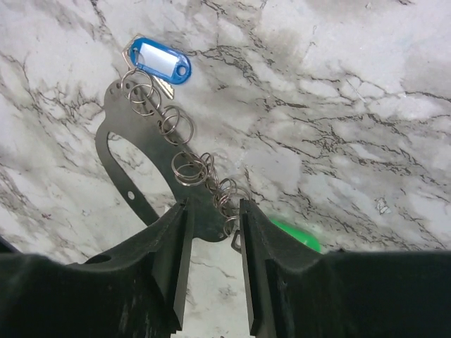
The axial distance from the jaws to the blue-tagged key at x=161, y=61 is 0.106m.
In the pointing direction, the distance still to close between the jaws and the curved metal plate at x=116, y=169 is 0.075m.
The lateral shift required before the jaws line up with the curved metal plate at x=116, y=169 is 0.091m to the left.
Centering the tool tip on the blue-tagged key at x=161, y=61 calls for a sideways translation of 0.041m to the left.
